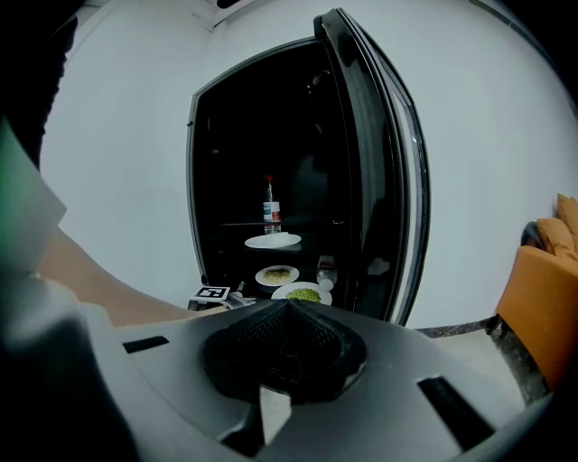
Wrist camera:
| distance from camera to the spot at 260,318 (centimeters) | 7 |
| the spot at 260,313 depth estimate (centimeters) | 8 |
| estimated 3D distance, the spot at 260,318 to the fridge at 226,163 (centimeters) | 40 |
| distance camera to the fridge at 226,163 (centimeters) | 35 |
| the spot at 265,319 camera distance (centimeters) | 7 |
